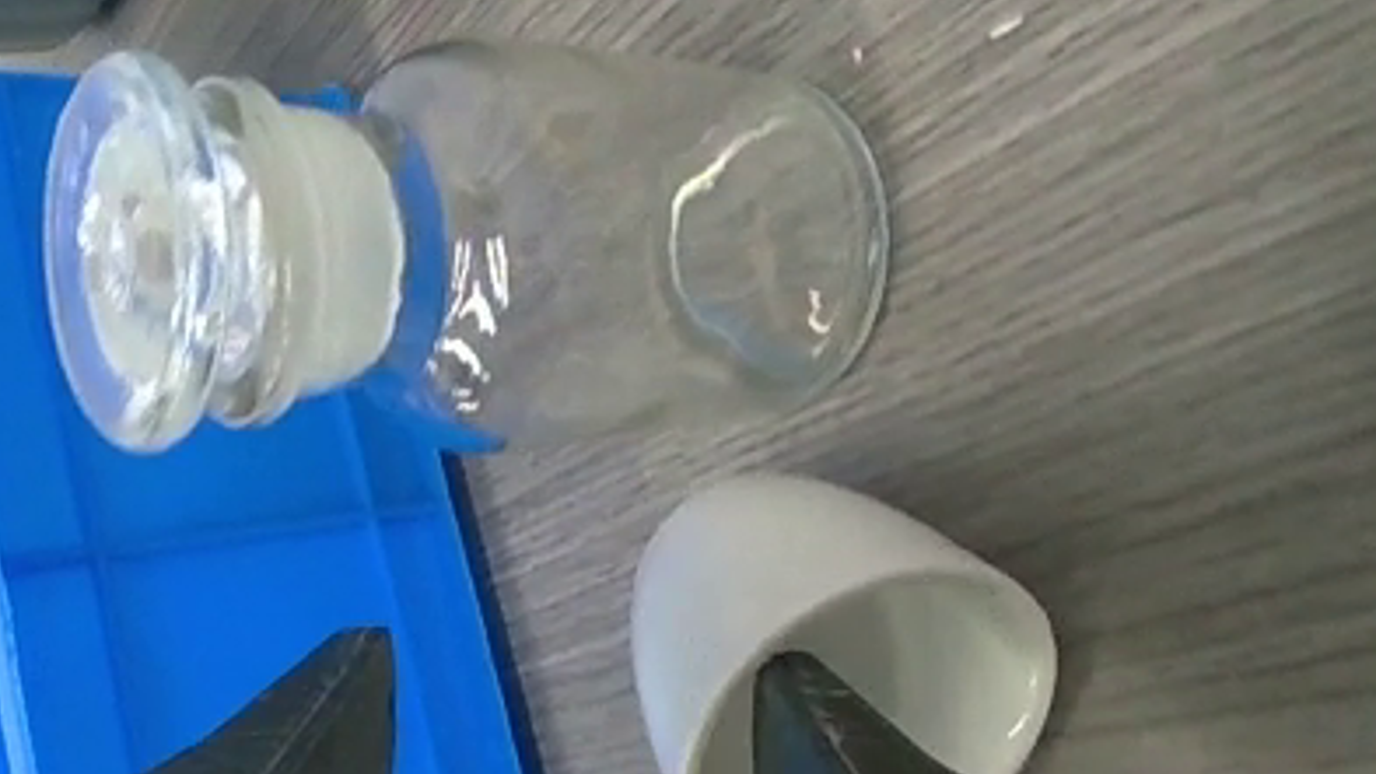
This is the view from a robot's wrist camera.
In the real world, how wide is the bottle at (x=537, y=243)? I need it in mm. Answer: 43 millimeters
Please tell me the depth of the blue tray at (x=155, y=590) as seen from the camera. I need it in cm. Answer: 21.3 centimeters
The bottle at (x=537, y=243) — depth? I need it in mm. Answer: 141 millimeters
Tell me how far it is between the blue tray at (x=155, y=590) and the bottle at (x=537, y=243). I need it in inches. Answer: 4.1 inches
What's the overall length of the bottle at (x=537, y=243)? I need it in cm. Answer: 9.6 centimeters
